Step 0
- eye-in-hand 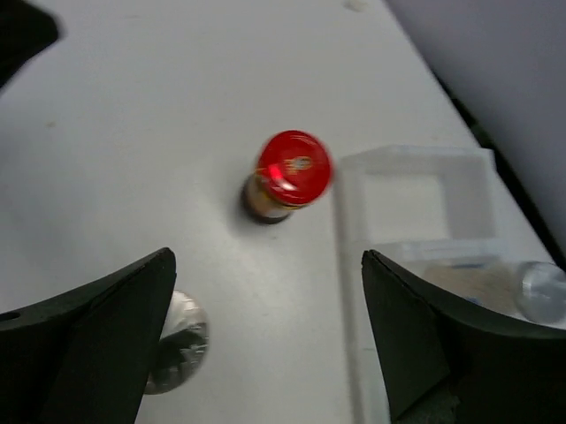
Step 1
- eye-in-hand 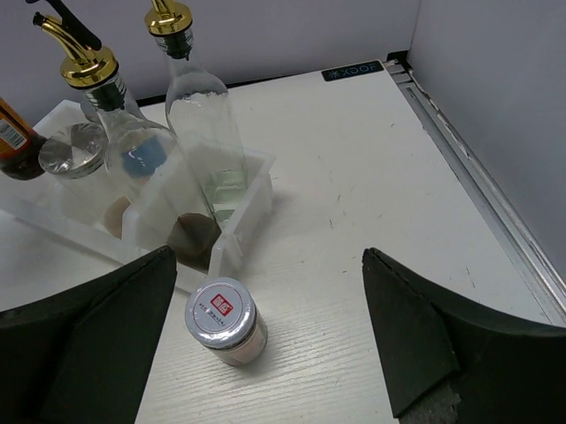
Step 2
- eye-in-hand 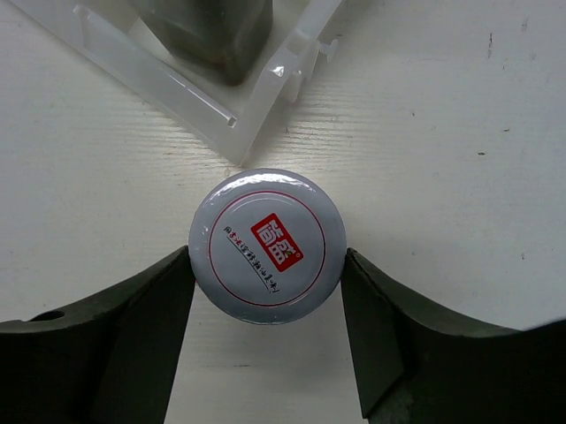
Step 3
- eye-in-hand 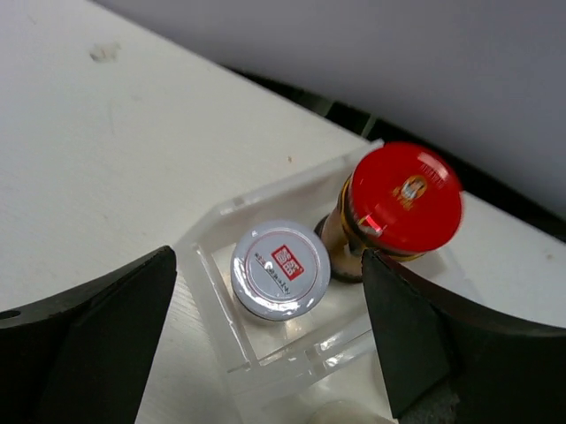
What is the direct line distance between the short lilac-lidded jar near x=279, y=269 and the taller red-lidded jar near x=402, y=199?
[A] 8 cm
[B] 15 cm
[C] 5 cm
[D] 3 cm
A
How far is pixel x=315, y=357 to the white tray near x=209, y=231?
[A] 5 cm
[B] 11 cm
B
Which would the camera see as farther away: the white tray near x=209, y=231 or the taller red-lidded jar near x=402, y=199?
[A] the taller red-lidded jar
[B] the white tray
B
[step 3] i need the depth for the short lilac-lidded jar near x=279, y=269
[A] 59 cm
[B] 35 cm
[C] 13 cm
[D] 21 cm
D
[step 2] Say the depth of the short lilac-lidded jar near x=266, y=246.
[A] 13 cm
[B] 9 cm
A
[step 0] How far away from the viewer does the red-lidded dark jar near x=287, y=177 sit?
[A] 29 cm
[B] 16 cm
A
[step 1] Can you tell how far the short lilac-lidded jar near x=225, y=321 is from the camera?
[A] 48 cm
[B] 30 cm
B
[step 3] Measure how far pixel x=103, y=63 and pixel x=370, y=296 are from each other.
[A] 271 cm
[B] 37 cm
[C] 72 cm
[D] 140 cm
B
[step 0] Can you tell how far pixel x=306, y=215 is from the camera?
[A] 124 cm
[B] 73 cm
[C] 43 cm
C
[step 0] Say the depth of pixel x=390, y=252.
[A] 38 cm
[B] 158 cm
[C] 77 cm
A
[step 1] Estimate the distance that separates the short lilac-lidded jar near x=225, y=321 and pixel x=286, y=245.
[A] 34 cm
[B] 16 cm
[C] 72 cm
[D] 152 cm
B
